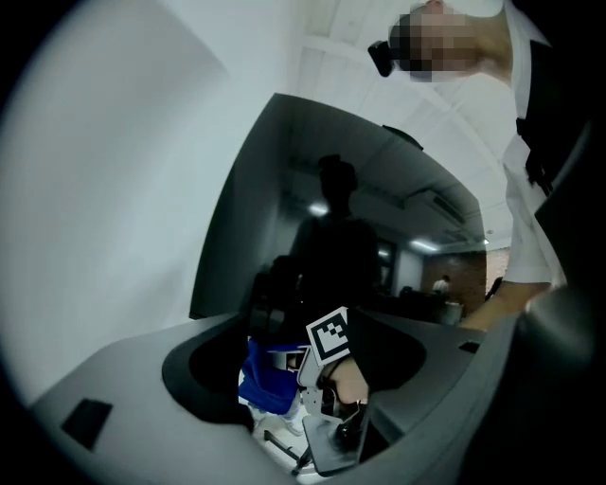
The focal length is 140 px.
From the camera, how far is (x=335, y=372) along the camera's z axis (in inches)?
5.81

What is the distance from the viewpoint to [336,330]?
0.586 ft
